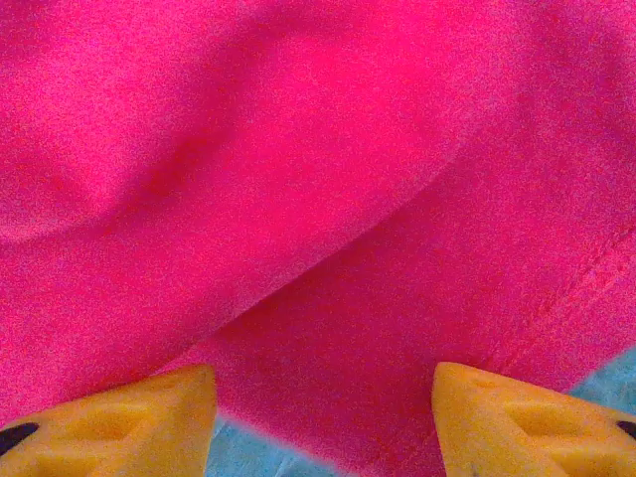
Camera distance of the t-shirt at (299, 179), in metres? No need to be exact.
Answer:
0.08
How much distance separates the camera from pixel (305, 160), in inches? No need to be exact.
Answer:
3
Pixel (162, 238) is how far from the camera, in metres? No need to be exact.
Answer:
0.08
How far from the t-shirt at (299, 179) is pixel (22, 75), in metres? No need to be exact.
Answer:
0.06
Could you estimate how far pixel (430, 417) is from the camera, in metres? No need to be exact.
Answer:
0.10
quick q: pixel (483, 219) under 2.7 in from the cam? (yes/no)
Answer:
No
